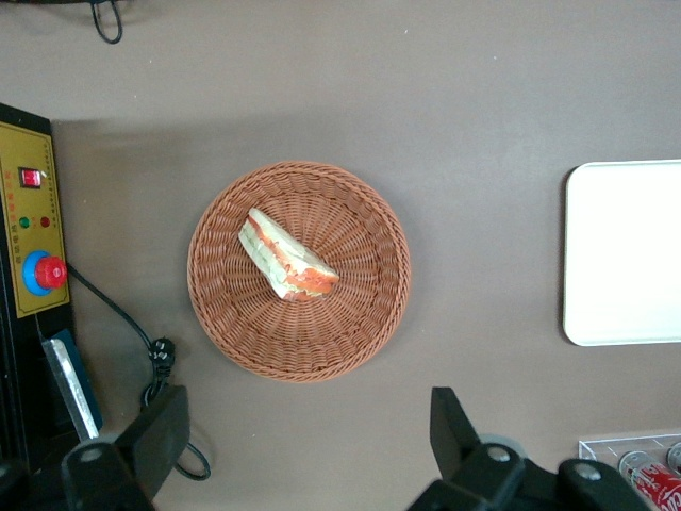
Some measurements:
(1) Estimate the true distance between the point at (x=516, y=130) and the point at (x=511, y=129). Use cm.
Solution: 0.8 cm.
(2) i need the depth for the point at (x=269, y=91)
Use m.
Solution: 0.572 m.
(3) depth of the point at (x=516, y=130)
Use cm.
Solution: 58.0 cm.
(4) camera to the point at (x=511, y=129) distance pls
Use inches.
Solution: 22.8 in.
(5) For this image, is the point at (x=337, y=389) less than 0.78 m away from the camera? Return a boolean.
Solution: True
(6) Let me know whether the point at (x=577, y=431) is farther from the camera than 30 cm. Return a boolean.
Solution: True
